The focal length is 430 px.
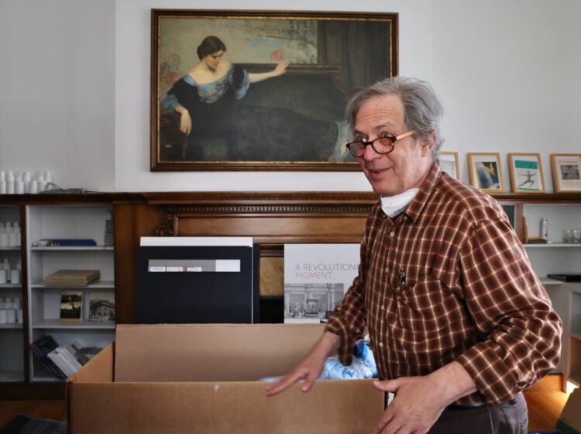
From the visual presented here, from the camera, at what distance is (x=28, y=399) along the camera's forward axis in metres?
3.38

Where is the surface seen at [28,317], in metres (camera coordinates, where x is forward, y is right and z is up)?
(3.36, -2.03, -0.78)

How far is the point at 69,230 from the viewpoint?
3.73 meters

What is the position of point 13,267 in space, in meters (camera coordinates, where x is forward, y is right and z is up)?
(3.69, -2.35, -0.43)

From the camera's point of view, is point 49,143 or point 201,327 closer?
point 201,327

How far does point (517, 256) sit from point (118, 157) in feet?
9.76

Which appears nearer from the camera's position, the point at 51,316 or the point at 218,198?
the point at 218,198

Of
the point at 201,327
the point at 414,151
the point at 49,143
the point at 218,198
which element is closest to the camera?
the point at 414,151

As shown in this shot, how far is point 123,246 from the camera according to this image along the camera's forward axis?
3.24 meters

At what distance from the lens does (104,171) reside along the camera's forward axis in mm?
3639

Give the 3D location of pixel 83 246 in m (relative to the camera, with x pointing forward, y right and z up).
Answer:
(3.44, -1.65, -0.23)

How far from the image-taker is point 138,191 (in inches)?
126

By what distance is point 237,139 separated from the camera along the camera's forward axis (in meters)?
3.26

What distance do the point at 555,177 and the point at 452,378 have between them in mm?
3540

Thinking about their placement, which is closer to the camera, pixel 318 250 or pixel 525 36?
pixel 318 250

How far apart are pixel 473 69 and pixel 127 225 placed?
3123 mm

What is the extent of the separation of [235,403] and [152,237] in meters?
2.34

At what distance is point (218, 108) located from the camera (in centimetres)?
327

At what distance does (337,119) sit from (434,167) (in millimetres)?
2312

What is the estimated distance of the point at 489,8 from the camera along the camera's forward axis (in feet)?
12.2

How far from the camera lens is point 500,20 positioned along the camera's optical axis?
12.2 feet

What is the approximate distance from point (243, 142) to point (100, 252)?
64.0 inches

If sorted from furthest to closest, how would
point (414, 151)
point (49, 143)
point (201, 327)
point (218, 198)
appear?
point (49, 143)
point (218, 198)
point (201, 327)
point (414, 151)
